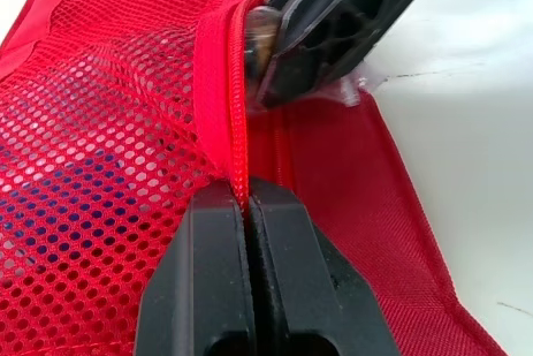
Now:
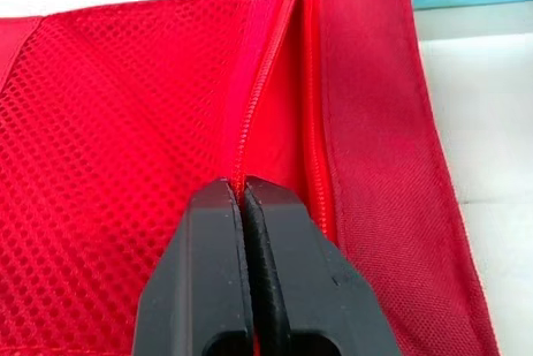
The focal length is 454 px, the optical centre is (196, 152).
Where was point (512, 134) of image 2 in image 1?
[468, 0]
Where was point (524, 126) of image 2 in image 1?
out of view
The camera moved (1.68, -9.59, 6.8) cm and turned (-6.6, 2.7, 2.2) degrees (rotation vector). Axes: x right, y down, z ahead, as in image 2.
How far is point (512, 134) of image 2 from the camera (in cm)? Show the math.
In image 1: (468, 0)
Lens distortion: small
With the camera's turn undone = (468, 0) rotated by (6.6, -2.7, -2.2) degrees = (445, -66)
Disparity in y = -66 − 134 = -200 px
Pixels from centre = -66 − 152 = -218 px
Depth = (focal length × move down − pixels from centre × move ahead) ÷ disparity = (454 × (-9.59) − (-218) × 6.8) ÷ (-200) = (-4353.86 − (-1482.4)) ÷ (-200) = -2871.46 ÷ (-200) = 14.4 cm
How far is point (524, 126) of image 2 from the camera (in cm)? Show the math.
In image 1: out of view, so can't triangulate
Depth by eye ≈ 14.2 cm
